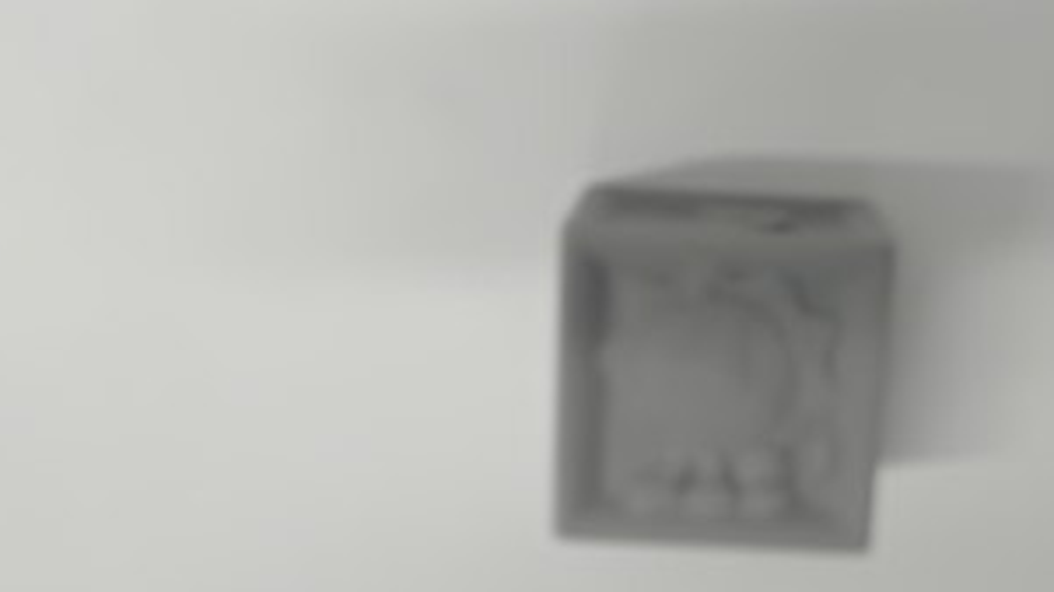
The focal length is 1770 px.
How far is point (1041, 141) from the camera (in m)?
0.333
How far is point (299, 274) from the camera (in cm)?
34.1
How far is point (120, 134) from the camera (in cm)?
33.4
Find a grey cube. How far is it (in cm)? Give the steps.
Pixel: (719, 310)
Opposite edges: (566, 360), (885, 375)
Apparent size = √((885 − 566)² + (375 − 360)²) = 319 px
Physical size ≈ 5.3 cm
Distance = focal length × physical size / apparent size = 1770 × 5.3 / 319 = 29.4 cm
